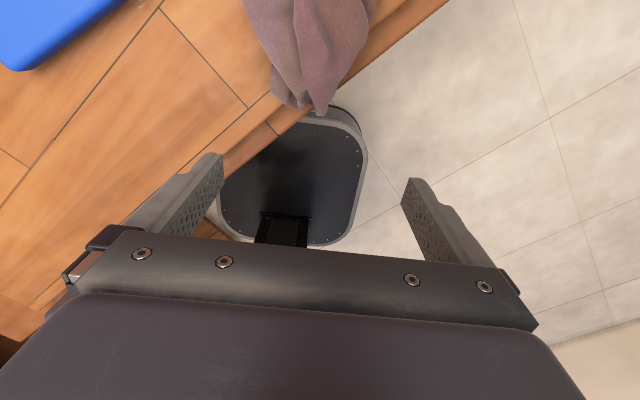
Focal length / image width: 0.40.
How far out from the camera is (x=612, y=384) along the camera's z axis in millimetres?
1507

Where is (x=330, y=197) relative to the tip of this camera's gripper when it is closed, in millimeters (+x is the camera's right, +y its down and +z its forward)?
(37, 4, 721)

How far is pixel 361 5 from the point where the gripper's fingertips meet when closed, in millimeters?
148

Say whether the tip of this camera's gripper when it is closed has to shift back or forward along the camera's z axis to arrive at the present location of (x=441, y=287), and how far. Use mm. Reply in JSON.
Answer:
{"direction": "back", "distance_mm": 91}

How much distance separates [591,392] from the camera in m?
1.535

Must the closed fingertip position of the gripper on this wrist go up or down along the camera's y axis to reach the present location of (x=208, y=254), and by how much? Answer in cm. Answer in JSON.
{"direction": "down", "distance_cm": 2.7}

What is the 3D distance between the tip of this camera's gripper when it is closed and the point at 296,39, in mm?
141

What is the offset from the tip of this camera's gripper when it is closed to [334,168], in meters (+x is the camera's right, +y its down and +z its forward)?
(0.047, -0.085, 0.665)

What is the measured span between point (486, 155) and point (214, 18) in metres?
1.124

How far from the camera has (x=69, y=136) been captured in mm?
299

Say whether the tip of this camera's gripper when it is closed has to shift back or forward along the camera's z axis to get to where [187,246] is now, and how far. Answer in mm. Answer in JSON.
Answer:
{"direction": "back", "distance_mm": 91}

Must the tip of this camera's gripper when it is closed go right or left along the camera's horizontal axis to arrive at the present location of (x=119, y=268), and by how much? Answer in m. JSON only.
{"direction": "left", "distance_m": 0.045}

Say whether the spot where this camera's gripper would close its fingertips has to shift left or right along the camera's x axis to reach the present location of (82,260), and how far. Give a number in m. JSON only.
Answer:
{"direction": "left", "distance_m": 0.066}

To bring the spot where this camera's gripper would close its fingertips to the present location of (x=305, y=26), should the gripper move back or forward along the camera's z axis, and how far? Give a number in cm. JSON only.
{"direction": "forward", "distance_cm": 4.6}

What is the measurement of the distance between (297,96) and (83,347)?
0.226 m

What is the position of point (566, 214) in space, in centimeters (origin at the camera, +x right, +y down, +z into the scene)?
(112.3, 6.6, 121.8)

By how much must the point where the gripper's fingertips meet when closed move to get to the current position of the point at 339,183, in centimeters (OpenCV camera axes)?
(6.5, -4.1, 69.3)

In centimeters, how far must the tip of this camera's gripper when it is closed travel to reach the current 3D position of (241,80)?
16.7

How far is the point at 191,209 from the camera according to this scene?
0.118 m

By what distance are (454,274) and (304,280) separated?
0.044m
